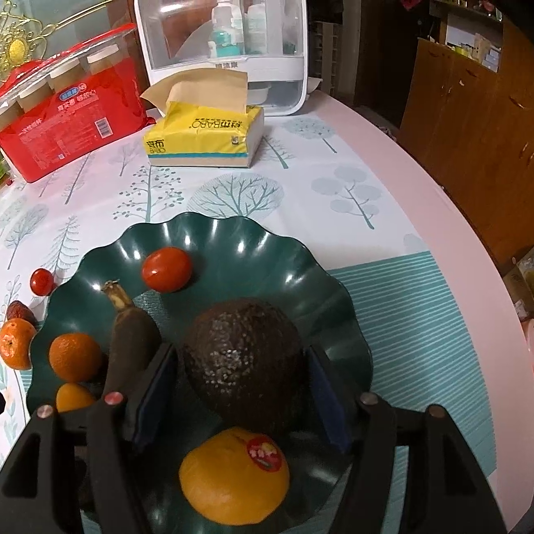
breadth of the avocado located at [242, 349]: 5.4 centimetres
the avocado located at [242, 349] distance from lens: 10.1 centimetres
